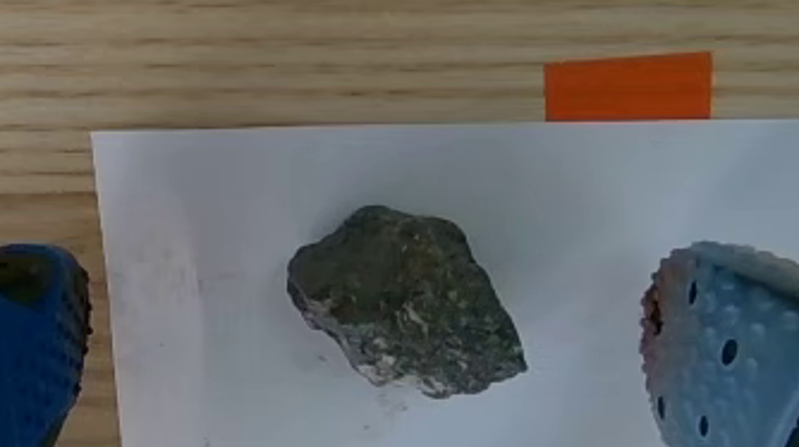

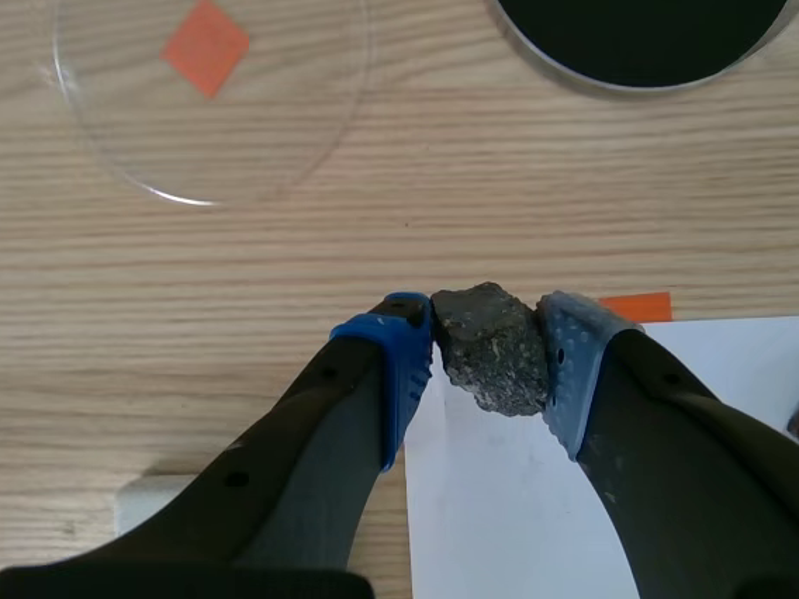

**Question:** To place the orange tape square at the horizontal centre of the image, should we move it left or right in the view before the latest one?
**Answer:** left

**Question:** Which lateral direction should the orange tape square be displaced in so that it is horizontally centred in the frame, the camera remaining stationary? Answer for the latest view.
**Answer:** right

